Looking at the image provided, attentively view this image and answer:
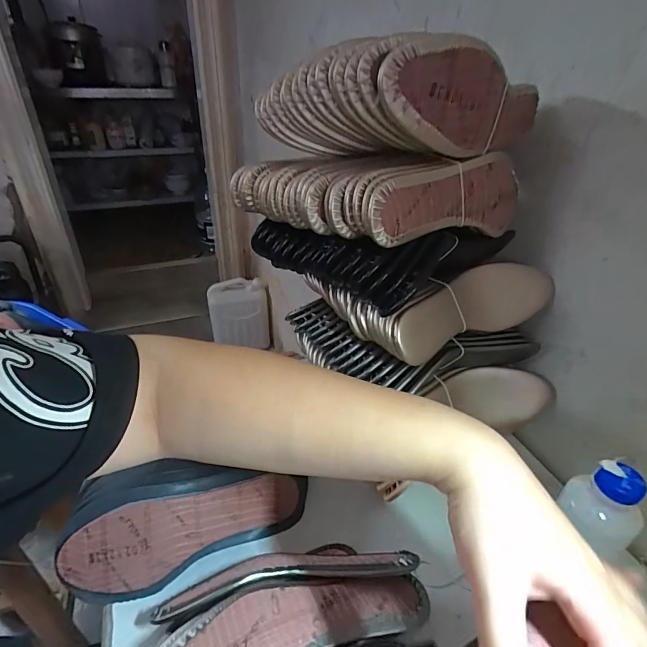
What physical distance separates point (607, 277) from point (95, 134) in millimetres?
2638

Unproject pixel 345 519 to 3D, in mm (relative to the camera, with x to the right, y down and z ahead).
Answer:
(26, 236, 483)

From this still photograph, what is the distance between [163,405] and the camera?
26.5 cm

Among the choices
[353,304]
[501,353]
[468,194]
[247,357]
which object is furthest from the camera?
[501,353]

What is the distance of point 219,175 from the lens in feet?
6.191

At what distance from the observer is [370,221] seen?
0.308 meters

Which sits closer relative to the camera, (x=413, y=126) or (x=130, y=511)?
(x=413, y=126)

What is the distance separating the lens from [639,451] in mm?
407

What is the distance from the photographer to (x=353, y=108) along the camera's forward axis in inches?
12.69

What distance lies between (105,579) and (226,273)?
1993 millimetres

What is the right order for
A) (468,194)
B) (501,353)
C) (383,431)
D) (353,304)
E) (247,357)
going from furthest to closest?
(501,353), (353,304), (468,194), (247,357), (383,431)

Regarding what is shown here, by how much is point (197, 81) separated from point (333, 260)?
2084mm

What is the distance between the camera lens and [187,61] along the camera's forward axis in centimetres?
219.5

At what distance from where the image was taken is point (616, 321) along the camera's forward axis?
40.6 cm

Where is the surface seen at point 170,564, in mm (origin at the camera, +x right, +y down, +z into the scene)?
(-151, 237, 394)

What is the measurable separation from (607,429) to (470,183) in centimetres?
31.0

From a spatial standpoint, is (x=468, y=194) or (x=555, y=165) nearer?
(x=468, y=194)

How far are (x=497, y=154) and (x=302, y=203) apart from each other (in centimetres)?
18.7

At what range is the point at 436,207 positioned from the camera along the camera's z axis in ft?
1.127

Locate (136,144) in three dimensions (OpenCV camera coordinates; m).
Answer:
(-1.107, -1.059, 2.366)

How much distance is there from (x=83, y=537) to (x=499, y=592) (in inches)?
15.10

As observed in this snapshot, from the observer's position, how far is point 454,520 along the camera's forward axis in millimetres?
210

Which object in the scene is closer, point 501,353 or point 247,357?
point 247,357
